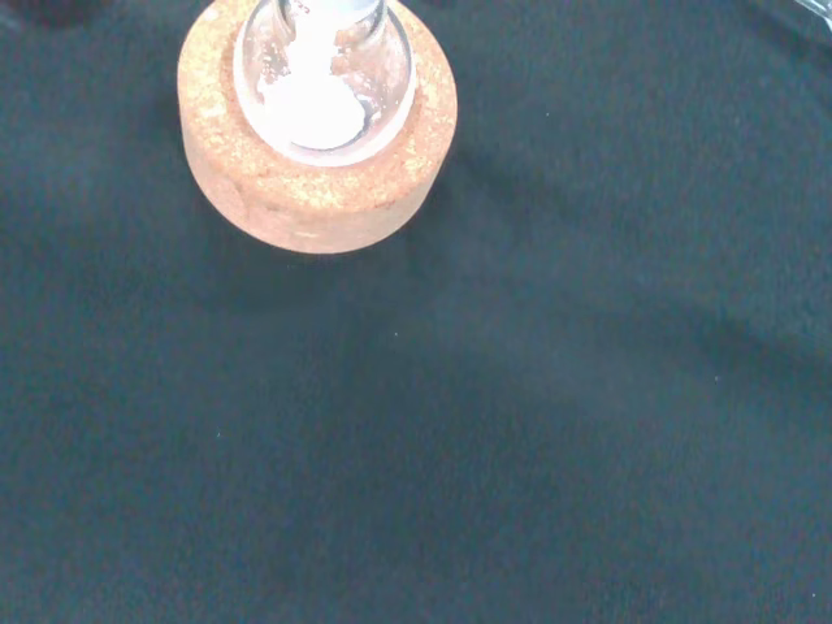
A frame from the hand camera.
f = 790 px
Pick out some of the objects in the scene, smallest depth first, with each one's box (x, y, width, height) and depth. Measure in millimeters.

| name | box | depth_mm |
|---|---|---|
| clear plastic object | [234, 0, 182, 166] | 207 |
| round cork ring stand | [178, 0, 280, 254] | 211 |
| white powder | [259, 14, 106, 136] | 212 |

